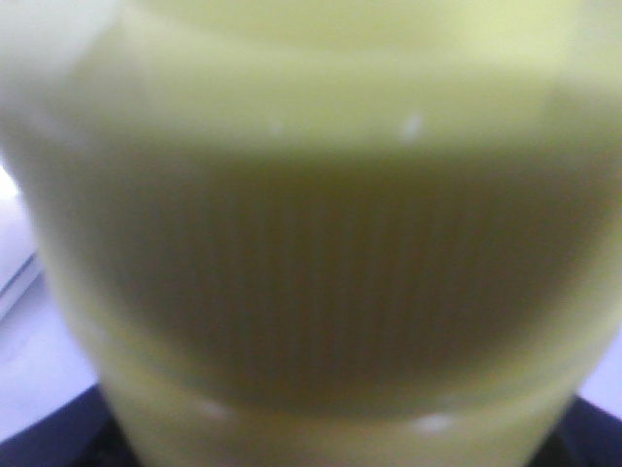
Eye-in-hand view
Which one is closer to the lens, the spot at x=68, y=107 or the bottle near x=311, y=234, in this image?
The bottle near x=311, y=234
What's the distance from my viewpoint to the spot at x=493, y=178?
16.8 cm
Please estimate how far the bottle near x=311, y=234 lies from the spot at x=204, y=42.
13.0 cm
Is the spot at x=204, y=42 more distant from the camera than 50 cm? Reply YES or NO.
NO
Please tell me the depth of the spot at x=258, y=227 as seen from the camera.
13.4 cm
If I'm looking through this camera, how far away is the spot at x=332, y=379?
8.0 cm
